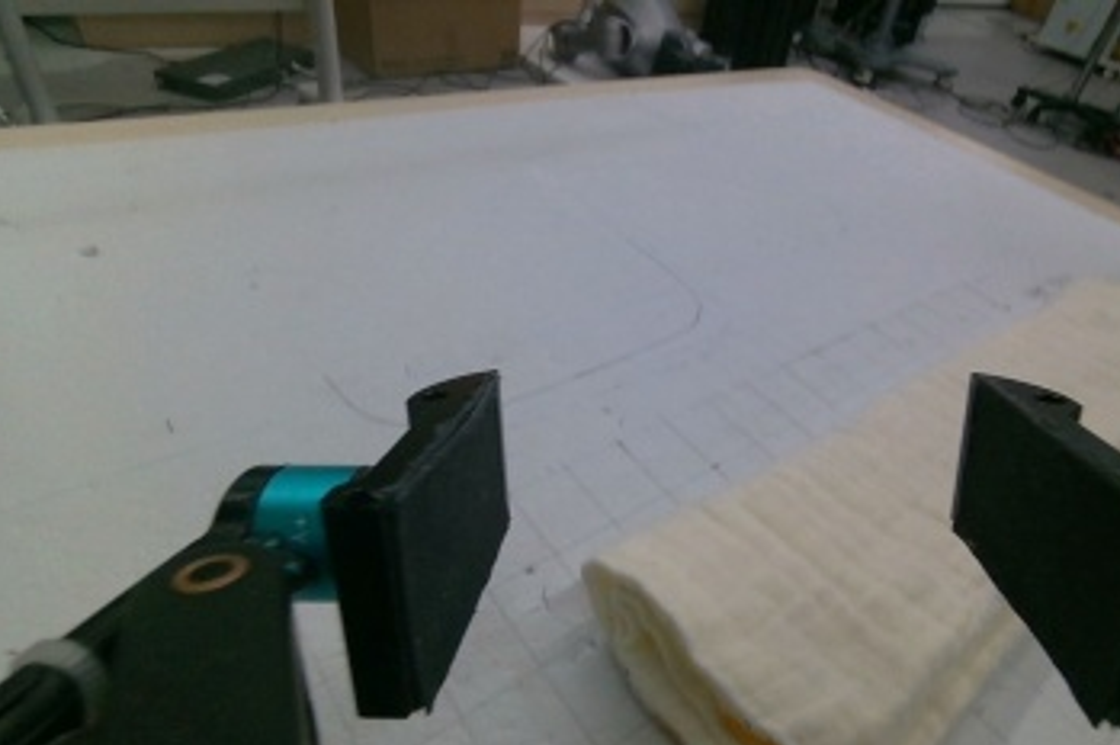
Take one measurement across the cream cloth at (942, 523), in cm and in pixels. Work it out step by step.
True size ~ 7.5 cm
Edges: (876, 406), (1009, 640)
Size in pixels = sqrt((1009 - 876)**2 + (640 - 406)**2) = 269 px
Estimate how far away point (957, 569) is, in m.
0.17
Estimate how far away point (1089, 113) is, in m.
3.05
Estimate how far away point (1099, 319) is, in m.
0.29
